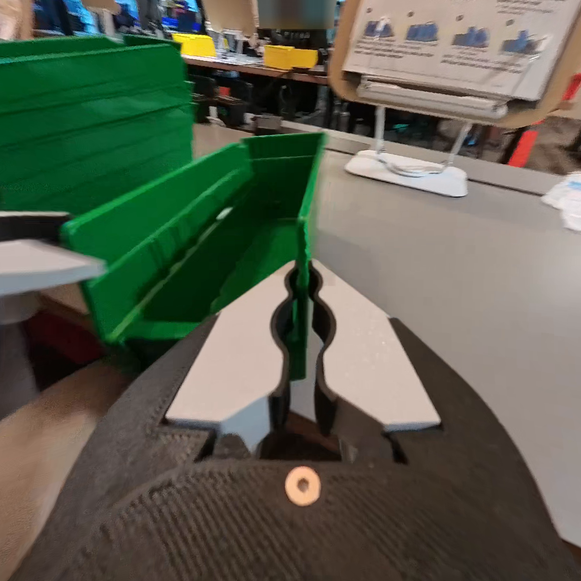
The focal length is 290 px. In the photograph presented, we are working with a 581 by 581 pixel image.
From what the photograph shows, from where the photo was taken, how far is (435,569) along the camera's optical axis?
0.04 m

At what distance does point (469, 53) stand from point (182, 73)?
403mm

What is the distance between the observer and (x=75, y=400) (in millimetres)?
337

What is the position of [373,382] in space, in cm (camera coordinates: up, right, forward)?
(-2.3, 2.1, 7.2)

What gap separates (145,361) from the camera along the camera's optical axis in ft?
0.51

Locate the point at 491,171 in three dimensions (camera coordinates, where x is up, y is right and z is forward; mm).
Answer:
(263, 447, 608)

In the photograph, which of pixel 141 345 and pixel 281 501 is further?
pixel 141 345

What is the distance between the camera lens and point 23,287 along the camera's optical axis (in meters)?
0.12

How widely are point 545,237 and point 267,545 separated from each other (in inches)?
21.31

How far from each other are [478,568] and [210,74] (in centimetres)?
265.2

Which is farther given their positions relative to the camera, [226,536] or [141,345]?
[141,345]

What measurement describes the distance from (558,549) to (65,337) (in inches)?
43.66

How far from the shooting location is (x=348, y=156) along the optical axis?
623mm

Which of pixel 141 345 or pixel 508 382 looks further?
pixel 508 382

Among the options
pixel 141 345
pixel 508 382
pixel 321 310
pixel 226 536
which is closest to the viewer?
pixel 226 536

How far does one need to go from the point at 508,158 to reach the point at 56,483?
239.2 centimetres

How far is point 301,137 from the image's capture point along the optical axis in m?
0.33

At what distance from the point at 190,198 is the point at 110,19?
9.791 feet

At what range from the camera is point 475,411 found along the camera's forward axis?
0.211 ft

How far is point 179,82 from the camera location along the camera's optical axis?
0.40m

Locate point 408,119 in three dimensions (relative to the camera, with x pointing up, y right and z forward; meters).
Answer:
(1.333, 0.931, 2.169)

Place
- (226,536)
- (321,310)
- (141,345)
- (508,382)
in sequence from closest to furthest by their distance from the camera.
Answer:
1. (226,536)
2. (321,310)
3. (141,345)
4. (508,382)

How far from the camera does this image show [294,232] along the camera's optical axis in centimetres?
32.8
